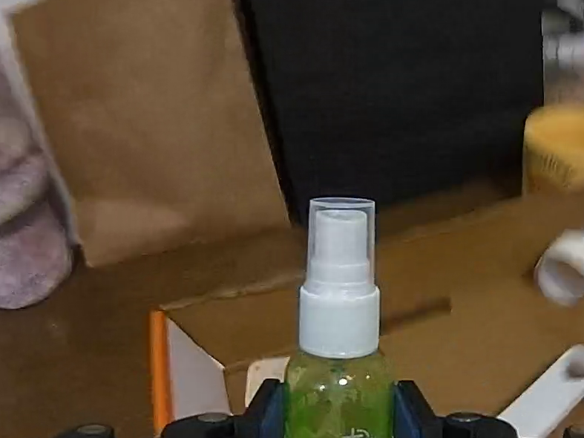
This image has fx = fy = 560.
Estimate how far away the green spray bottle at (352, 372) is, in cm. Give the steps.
True span ≈ 2.7 cm
Edge pixels: (285, 372), (391, 372)
Span in the image = 391 − 285 = 106 px
Distance = focal length × true span / span in the image = 560 × 2.7 / 106 = 14.3 cm
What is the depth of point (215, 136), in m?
0.475
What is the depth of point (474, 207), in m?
0.502
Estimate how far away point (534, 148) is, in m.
0.427
